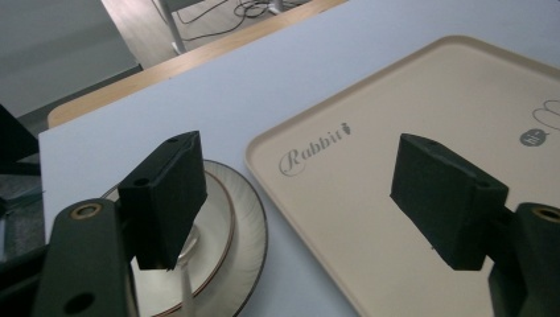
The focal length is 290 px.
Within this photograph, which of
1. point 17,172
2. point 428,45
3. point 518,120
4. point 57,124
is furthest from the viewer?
point 17,172

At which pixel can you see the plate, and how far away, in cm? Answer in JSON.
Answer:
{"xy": [231, 218], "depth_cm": 19.7}

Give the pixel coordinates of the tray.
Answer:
(398, 132)

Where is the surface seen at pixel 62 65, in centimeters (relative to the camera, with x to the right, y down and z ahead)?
(-110.5, -47.4, 145.0)

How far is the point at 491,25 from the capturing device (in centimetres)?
44.3

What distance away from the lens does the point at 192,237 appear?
0.239 metres

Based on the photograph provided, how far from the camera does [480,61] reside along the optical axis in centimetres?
38.5

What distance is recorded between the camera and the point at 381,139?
1.042 ft

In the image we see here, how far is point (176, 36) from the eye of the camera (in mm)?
1739

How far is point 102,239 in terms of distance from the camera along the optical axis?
6.1 cm

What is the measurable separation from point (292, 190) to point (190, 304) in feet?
0.500

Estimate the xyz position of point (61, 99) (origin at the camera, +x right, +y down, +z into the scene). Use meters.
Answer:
(-1.179, -0.316, 1.538)

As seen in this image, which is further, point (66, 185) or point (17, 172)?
point (17, 172)

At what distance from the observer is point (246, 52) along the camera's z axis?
0.482 metres

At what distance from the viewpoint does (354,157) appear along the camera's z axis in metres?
0.306

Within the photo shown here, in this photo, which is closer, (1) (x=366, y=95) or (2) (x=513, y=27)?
(1) (x=366, y=95)

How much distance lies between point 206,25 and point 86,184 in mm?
2063

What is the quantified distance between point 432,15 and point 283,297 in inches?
20.11

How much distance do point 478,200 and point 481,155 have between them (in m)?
0.265
